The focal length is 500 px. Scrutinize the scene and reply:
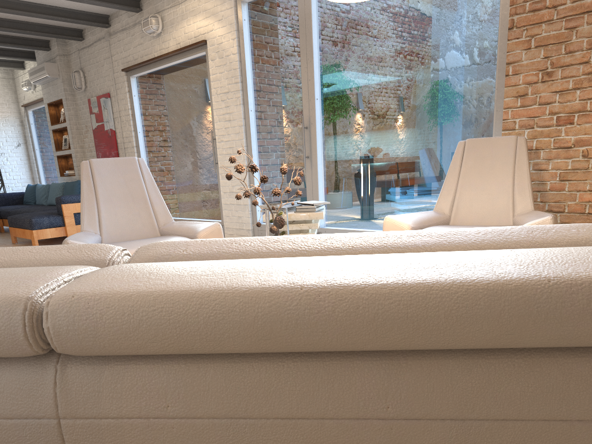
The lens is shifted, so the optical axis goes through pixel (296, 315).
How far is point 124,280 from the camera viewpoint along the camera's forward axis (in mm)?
687

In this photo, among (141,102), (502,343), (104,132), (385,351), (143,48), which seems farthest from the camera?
(104,132)

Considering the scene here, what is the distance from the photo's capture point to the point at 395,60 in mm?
4322

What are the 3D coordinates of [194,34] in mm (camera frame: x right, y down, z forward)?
(-1195, -3310, 5937)

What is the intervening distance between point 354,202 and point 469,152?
1565mm

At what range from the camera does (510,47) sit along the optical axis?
11.7ft

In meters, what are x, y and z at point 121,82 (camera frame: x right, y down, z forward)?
(-2.53, -3.39, 7.32)

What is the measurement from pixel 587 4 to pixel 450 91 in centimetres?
106

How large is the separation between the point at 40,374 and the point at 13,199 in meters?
10.5

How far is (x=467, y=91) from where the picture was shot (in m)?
3.96

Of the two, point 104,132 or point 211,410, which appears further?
point 104,132

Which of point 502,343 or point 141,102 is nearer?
point 502,343

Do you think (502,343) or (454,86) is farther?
(454,86)

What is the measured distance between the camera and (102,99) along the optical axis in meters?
7.77

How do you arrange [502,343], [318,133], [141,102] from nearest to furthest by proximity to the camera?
1. [502,343]
2. [318,133]
3. [141,102]

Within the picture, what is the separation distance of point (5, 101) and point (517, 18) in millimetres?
10165

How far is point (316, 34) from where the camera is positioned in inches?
190

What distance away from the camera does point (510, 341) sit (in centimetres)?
61

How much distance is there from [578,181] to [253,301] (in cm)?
359

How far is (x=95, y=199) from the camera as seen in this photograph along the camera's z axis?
3.61 m

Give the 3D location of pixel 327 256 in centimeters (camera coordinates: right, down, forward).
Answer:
(5, -9, 78)

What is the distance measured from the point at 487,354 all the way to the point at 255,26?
5699 millimetres

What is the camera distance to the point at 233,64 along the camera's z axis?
560 centimetres
